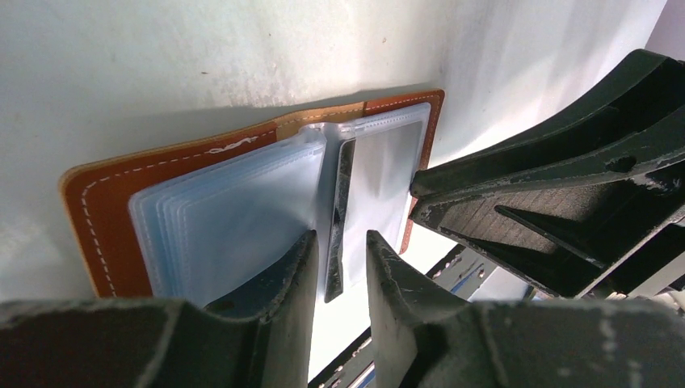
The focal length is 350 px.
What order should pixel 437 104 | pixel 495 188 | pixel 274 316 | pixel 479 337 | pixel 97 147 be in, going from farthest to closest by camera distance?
pixel 437 104 > pixel 495 188 > pixel 97 147 > pixel 274 316 > pixel 479 337

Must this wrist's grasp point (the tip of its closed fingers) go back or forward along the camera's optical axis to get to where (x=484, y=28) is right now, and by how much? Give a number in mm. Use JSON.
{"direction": "forward", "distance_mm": 30}

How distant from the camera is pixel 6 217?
0.079 m

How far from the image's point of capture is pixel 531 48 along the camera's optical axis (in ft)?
0.749

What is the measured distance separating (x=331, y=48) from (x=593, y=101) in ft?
0.414

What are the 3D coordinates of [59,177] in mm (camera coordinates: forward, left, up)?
(83, 69, 4)

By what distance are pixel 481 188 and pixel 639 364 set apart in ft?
0.409

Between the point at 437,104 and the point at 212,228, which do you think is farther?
the point at 437,104

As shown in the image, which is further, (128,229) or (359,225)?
(359,225)

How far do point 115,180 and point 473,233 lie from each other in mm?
141

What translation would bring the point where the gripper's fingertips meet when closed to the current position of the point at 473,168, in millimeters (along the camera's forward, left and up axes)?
(20, -65, 31)

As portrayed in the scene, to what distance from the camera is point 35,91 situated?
73 millimetres

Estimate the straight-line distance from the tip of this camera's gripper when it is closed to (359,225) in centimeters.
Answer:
1.7

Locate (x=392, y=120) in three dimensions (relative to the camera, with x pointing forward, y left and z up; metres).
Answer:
(0.148, -0.020, 0.032)

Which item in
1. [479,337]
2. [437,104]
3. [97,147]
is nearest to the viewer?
[479,337]

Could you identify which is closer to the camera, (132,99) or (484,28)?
(132,99)

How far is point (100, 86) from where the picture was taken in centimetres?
8.0

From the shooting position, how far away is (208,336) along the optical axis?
0.130 ft

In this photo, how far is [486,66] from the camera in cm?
19.9

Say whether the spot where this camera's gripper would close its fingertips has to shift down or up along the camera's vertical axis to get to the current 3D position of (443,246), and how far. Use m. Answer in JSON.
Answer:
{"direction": "down", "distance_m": 0.024}

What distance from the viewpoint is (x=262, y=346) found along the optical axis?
0.167 feet

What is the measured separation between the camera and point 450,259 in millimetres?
316

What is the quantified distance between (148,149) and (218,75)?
0.092 ft

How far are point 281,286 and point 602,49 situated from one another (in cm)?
40.5

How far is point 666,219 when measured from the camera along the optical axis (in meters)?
0.130

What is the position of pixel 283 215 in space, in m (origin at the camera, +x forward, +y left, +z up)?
(0.123, 0.021, -0.007)
